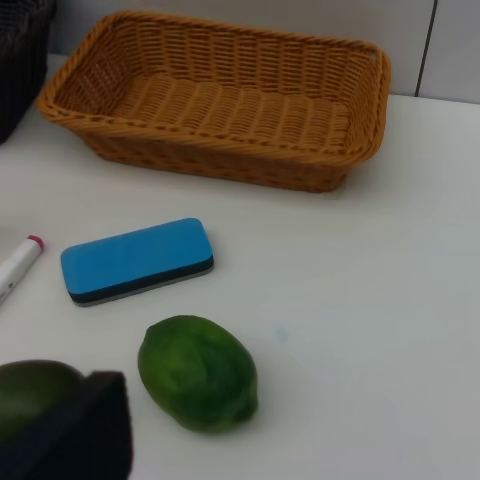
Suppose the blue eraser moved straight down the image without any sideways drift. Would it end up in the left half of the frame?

yes

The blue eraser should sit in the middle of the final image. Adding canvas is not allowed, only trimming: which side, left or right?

right

